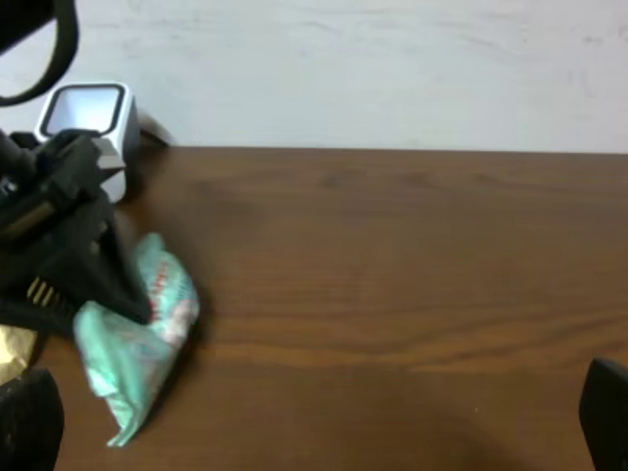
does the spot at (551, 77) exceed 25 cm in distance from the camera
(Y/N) Y
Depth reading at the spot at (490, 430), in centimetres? roughly 28.4 cm
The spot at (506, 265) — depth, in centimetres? roughly 41.7 cm
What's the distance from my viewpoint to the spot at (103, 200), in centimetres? roughly 28.4 cm
